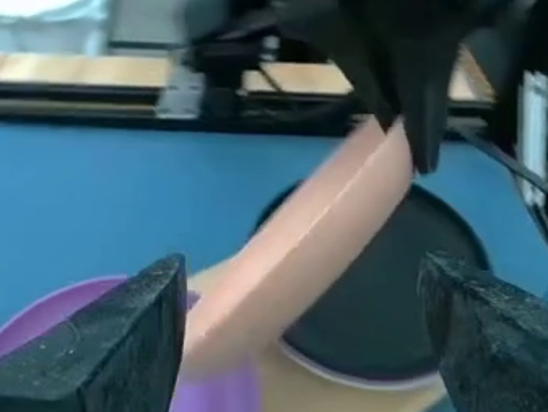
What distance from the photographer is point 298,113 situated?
2.311 ft

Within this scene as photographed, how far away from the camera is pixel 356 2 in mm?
194

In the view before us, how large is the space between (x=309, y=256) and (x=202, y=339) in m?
0.053

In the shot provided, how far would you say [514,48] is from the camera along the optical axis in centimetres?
67.1

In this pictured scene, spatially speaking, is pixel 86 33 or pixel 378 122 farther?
pixel 86 33

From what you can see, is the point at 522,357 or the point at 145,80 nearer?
the point at 522,357

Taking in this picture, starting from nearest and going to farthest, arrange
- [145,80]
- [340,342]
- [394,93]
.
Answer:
[394,93], [340,342], [145,80]

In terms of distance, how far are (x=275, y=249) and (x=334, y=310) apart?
23.0cm

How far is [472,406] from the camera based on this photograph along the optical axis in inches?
3.45

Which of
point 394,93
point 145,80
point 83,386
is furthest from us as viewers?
point 145,80

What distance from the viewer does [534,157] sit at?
2.037 feet

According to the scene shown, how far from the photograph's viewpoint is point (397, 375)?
1.274 feet

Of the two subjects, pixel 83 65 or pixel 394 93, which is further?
pixel 83 65

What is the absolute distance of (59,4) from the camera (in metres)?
1.428

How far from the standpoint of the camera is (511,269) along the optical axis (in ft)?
1.806

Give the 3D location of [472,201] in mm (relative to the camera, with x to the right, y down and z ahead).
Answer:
(232, -6, 623)

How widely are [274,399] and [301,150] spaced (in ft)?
1.163

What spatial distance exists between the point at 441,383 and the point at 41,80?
2.120 ft

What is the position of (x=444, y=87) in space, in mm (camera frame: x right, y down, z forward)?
(66, -46, 204)

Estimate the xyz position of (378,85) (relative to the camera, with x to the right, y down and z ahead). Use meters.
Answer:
(0.041, -0.047, 0.207)

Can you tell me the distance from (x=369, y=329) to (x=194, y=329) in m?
0.239

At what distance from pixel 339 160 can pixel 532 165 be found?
48.8 centimetres

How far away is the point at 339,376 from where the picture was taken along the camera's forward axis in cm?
38.3
